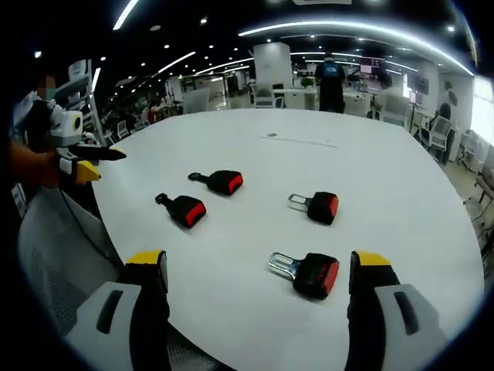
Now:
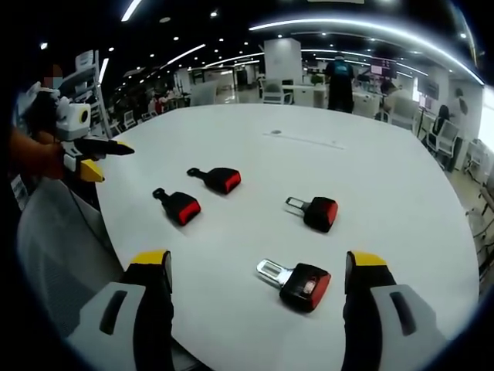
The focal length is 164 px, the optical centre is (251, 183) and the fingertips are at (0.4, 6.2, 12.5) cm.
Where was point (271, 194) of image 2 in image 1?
[273, 193]
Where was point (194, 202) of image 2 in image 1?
[199, 204]
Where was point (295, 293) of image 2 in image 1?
[307, 282]
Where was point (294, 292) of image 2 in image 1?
[307, 281]
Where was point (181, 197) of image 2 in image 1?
[185, 200]
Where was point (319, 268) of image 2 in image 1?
[328, 256]
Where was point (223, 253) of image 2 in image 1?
[232, 251]
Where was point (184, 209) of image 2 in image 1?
[190, 211]
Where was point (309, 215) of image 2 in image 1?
[312, 209]
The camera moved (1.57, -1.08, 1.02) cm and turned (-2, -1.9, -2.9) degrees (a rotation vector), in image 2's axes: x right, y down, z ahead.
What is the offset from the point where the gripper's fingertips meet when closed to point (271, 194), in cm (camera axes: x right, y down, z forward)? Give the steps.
In image 1: (273, 193)
Lens distortion: small
Corrected for the turn = (273, 193) rotated by (2, 1.9, 2.9) degrees = (278, 189)
Shift in x = 278 - 271 = 7 px, too small to triangulate
Estimated depth ≈ 31.4 cm
Right of the camera = (x - centre x) × depth / focal length = (271 - 251) × 31.4 / 164 = 3.8 cm
Down from the camera = (y - centre y) × depth / focal length = (194 - 183) × 31.4 / 164 = 2.1 cm
Offset = (right, down, depth) - fingertips = (3.8, 2.1, 31.4) - (0.4, 6.2, 12.5) = (3.4, -4.1, 18.9) cm
Between the fingers? no
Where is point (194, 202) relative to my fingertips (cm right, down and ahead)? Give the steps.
In image 1: (199, 204)
Lens distortion: too large to triangulate
Estimated depth ≈ 27.1 cm
Right of the camera ≈ -10.1 cm
Down from the camera ≈ 3.2 cm
Offset = (right, down, depth) - fingertips = (-10.1, 3.2, 27.1) - (0.4, 6.2, 12.5) = (-10.5, -3.0, 14.6) cm
Between the fingers? no
